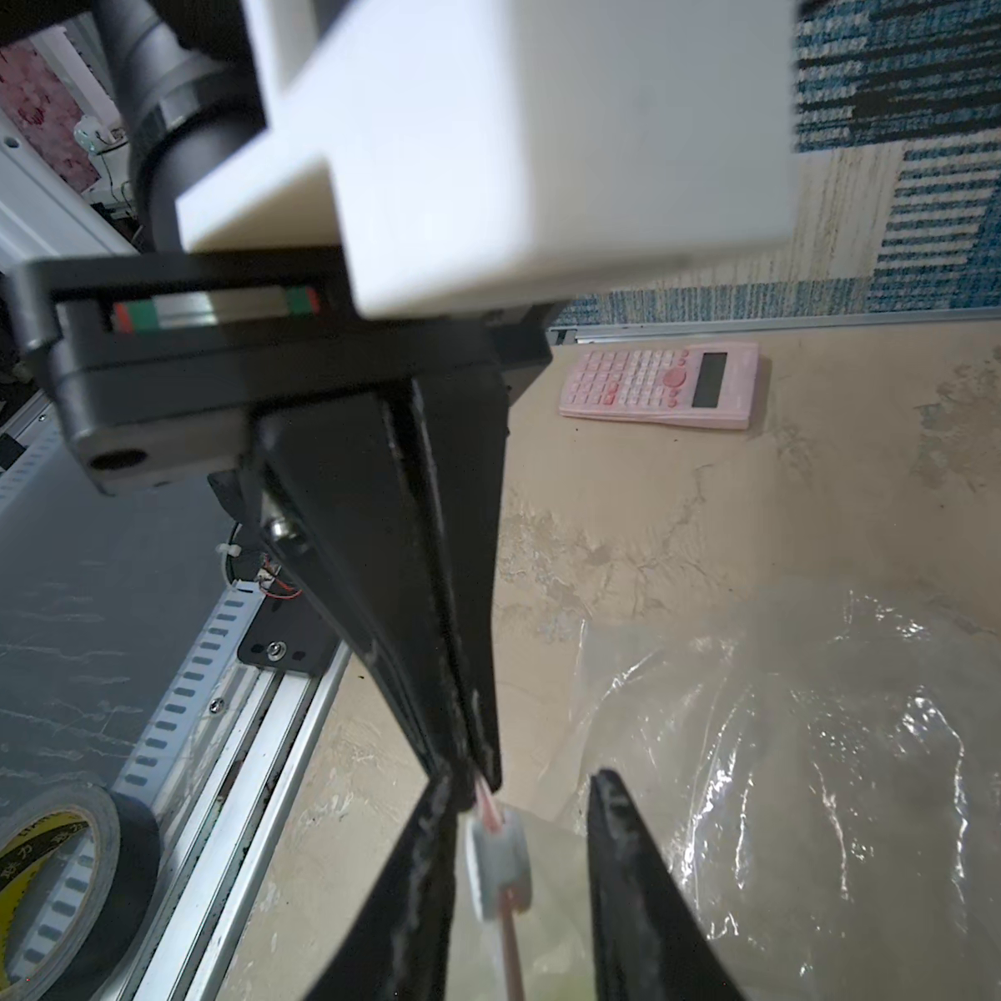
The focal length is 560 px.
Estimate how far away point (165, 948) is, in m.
0.304
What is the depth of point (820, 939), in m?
0.244
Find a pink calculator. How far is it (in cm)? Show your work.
Pixel: (691, 387)
Endpoints: (566, 378), (754, 386)
Apparent span = sqrt((754 - 566)^2 + (386 - 378)^2) = 188 px
Physical span ≈ 15.4 cm
Distance = focal length * physical span / apparent span = 560 * 15.4 / 188 = 45.9 cm
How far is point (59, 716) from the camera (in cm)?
40.9
